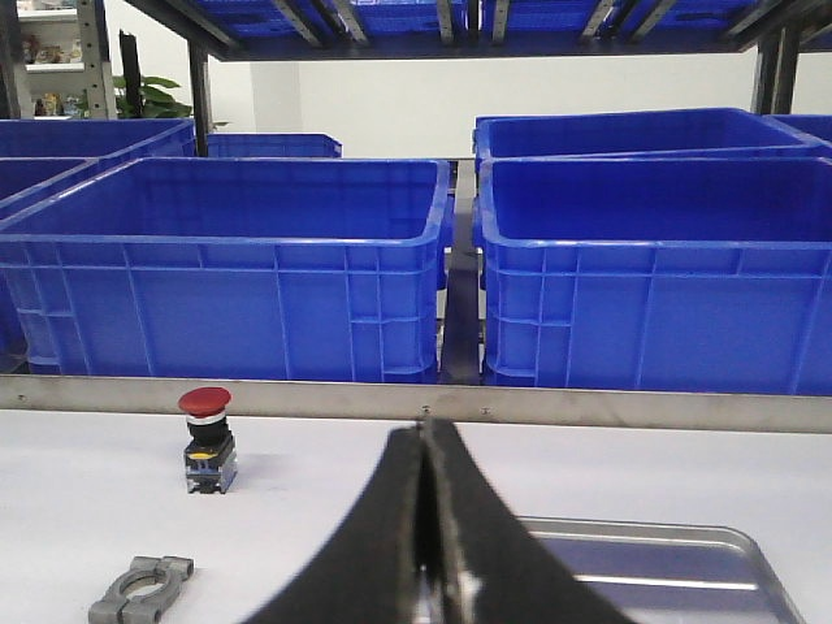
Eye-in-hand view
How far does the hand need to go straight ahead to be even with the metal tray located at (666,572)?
22.3 centimeters
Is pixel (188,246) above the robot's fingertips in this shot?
Yes
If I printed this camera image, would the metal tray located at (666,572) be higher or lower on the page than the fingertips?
Lower
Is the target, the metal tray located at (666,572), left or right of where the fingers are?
Right
